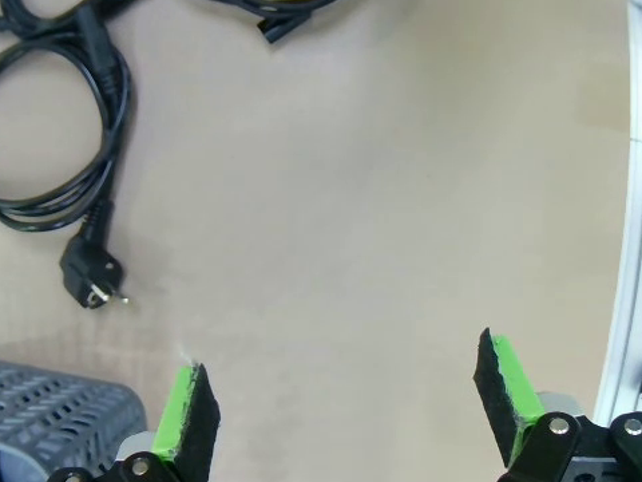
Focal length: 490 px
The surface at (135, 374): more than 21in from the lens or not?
no
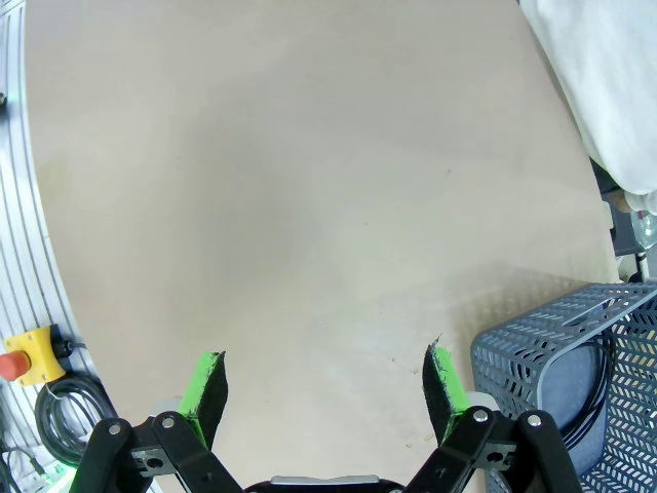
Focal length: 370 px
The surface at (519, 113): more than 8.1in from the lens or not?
yes
